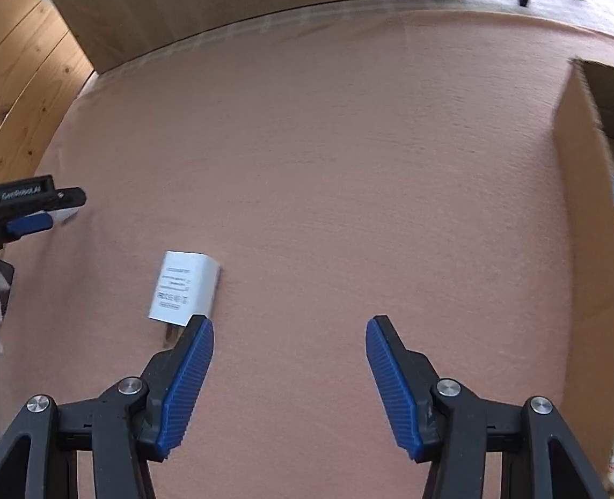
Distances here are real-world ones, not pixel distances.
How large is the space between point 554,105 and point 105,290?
384mm

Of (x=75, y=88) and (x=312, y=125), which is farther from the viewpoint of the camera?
(x=75, y=88)

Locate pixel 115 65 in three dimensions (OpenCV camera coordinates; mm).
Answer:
(-286, -276, 381)

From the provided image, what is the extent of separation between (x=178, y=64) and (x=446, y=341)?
1.263 feet

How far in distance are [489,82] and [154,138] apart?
300mm

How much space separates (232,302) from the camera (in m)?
0.20

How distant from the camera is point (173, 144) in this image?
0.27m

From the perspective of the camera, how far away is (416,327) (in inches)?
6.50

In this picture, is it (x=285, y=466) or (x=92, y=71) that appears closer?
(x=285, y=466)

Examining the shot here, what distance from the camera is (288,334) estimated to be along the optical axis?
0.18m

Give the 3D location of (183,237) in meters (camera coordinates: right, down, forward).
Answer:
(-0.088, -0.008, 0.225)

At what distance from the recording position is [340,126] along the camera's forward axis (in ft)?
0.74

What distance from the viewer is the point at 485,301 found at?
0.522ft

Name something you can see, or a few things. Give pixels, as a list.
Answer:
- cardboard box (579, 186)

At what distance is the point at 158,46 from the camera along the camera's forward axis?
0.36 m

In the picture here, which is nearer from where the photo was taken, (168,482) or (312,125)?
(168,482)

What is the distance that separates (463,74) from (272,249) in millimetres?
201

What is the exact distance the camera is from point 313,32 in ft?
0.91
